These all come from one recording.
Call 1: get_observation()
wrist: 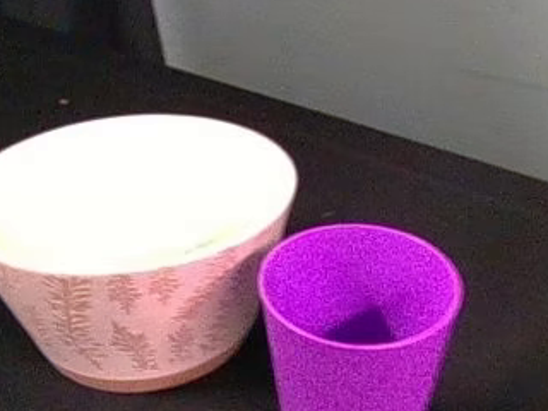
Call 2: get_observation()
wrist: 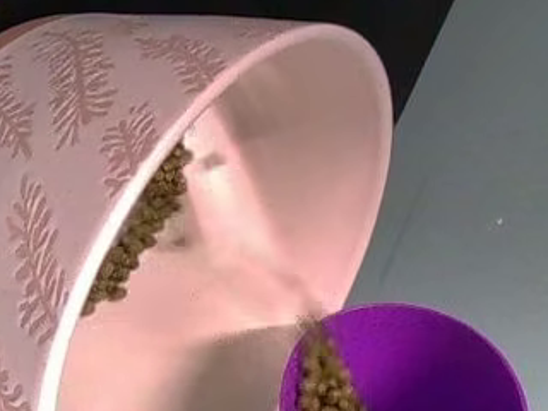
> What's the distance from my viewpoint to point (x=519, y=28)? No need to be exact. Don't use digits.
seventy-one centimetres
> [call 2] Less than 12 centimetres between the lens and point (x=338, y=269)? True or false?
false
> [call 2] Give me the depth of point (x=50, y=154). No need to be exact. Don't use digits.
thirteen centimetres
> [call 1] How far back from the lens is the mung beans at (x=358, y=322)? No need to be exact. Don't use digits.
twenty-six centimetres
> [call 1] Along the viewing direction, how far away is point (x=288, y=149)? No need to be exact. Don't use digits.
forty-eight centimetres
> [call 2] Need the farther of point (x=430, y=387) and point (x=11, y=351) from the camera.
point (x=430, y=387)
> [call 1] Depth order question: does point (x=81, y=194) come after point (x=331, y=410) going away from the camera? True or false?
true
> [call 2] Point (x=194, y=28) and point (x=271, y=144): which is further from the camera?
point (x=271, y=144)
